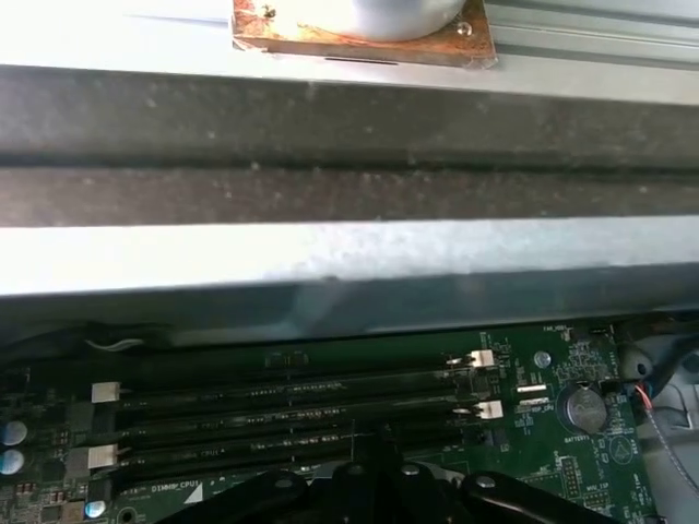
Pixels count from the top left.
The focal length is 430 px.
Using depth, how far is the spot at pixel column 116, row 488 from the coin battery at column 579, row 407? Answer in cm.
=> 19.1
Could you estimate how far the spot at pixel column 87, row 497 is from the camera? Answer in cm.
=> 14.2
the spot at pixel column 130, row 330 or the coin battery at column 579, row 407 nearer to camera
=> spot at pixel column 130, row 330
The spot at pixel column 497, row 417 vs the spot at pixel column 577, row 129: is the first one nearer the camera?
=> no
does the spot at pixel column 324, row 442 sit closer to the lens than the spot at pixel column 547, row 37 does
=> yes
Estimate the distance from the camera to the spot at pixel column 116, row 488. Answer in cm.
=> 15.0
